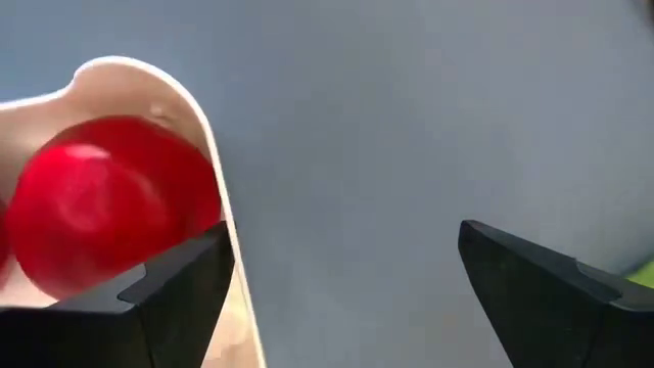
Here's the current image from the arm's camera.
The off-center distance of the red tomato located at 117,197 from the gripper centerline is 8 centimeters left.
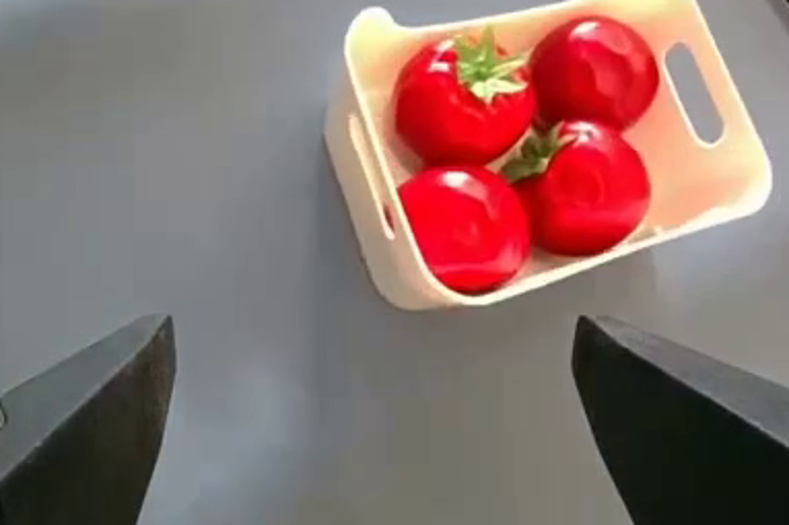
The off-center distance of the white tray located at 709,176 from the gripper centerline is 19 centimeters right.
